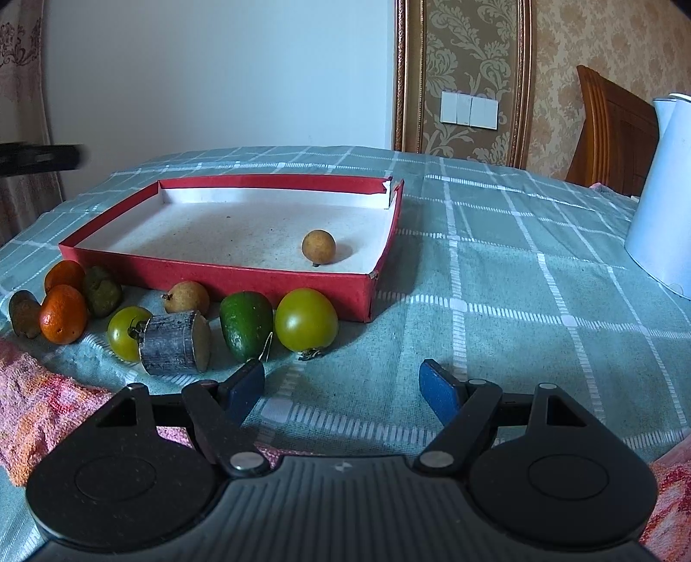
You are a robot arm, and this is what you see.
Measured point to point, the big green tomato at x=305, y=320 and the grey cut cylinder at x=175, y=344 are 2.7 inches apart.
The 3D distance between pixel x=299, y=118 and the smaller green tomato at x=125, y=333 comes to 33.1 inches.
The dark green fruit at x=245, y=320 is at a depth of 6.4 inches.
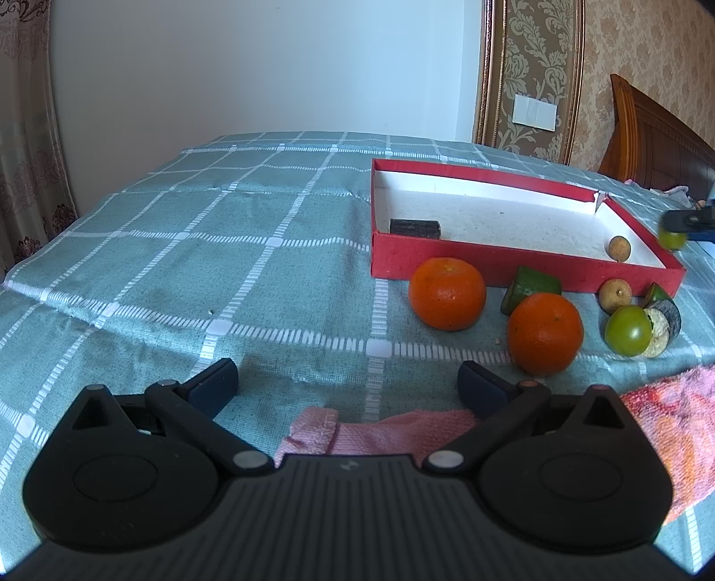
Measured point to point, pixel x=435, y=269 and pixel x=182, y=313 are 5.9 inches apart.
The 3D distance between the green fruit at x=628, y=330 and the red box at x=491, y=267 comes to 4.0 inches.
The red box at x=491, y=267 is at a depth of 8.0 inches.
